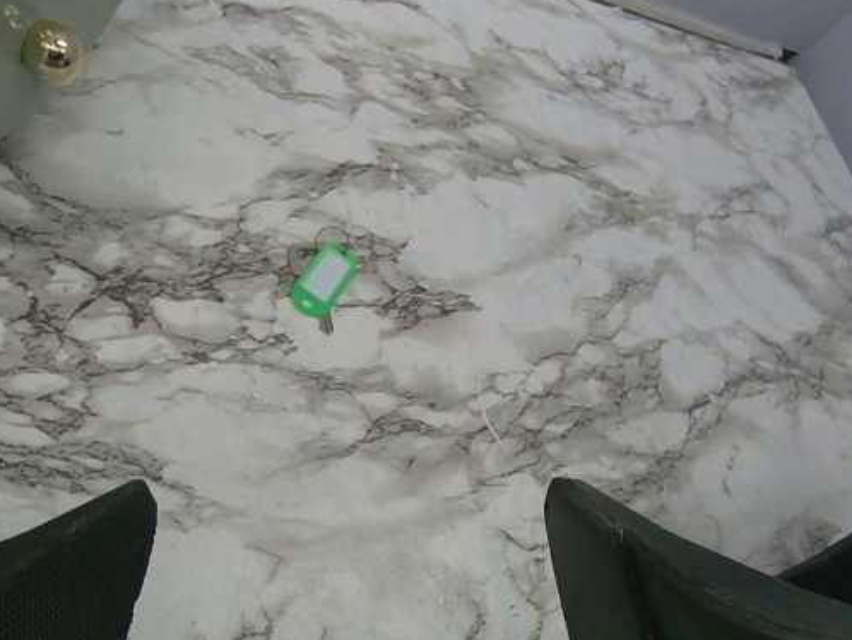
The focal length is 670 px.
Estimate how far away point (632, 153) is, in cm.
53.4
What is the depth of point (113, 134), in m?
0.332
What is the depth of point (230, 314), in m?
0.321
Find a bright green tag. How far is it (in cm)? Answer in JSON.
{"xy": [332, 269], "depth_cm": 35.3}
